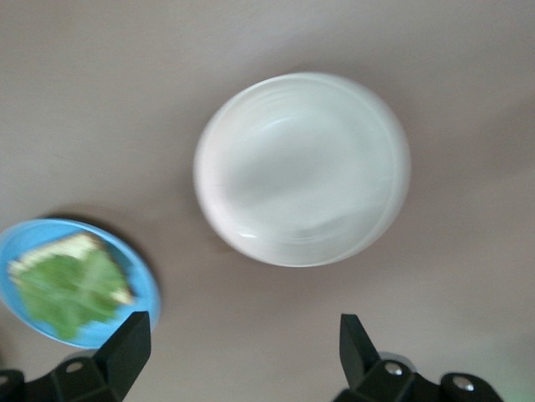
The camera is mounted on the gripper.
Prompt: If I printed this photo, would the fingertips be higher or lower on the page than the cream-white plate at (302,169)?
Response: lower

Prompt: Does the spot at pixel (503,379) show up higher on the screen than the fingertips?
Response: no

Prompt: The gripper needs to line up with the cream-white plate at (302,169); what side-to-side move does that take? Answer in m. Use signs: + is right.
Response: +0.046

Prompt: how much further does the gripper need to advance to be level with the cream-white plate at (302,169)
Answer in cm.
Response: 17.9

